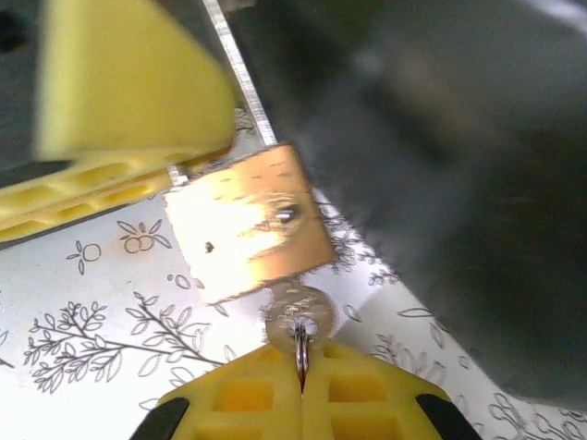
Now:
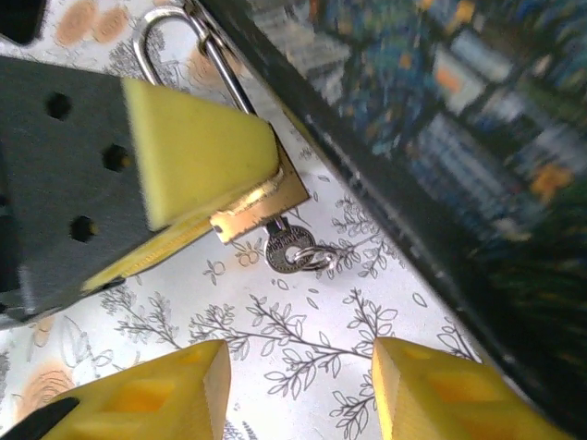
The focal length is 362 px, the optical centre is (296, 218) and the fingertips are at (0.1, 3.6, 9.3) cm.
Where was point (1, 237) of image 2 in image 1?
out of view
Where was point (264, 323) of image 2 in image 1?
[150, 331]
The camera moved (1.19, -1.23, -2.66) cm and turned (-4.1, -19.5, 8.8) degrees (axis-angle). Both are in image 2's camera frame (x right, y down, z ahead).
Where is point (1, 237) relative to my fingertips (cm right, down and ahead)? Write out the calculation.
In image 1: out of view, so can't triangulate
Estimated depth ≈ 7.9 cm
Right of the camera = (x - centre x) · depth / focal length = (1 - 296) · 7.9 / 362 = -6.4 cm
Down from the camera = (y - centre y) · depth / focal length = (237 - 218) · 7.9 / 362 = 0.4 cm
Offset = (right, down, depth) - fingertips = (-6.4, 0.4, 7.9) - (0.1, 3.6, 9.3) = (-6.5, -3.2, -1.4) cm
Is that point where the fingertips would close? no
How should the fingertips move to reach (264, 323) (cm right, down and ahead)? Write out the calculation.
In image 1: (150, 331)
Lens distortion: small
Without the rotation = (150, 331) rotated by (4.1, 19.5, -8.8) degrees = (297, 307)
Parallax in x = 297 - 264 = 33 px
Pixels from centre = 297 - 296 = 1 px
Depth = (focal length · move right - pixels from centre · move ahead) / parallax = (362 · 1.19 - 1 · (-2.66)) / 33 = (430.78 - (-2.66)) / 33 = 433.44 / 33 = 13.1 cm
Right of the camera = (x - centre x) · depth / focal length = (264 - 296) · 13.1 / 362 = -1.2 cm
Down from the camera = (y - centre y) · depth / focal length = (323 - 218) · 13.1 / 362 = 3.8 cm
Offset = (right, down, depth) - fingertips = (-1.2, 3.8, 13.1) - (0.1, 3.6, 9.3) = (-1.3, 0.2, 3.8) cm
Is that point where the fingertips would close? no
